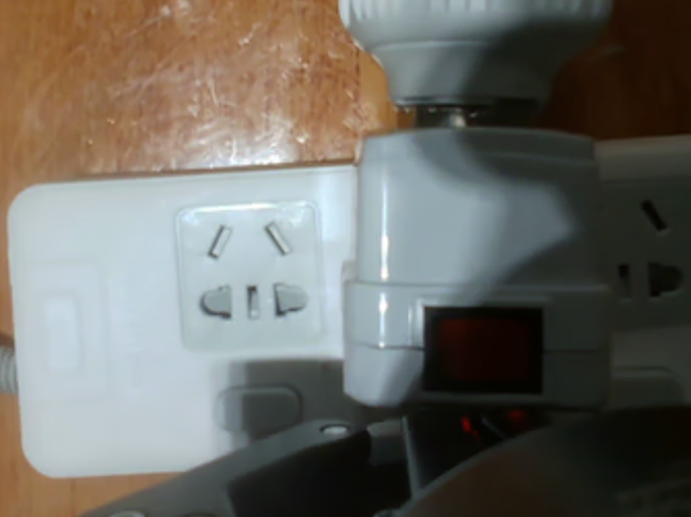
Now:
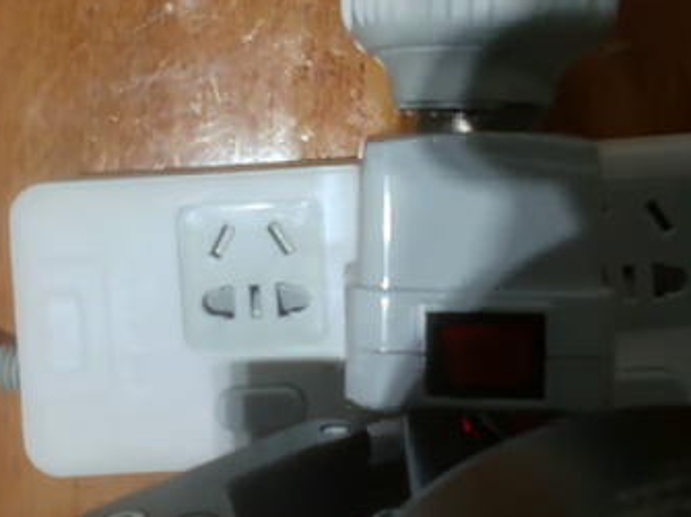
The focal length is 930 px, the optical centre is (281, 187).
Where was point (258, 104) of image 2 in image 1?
[255, 106]
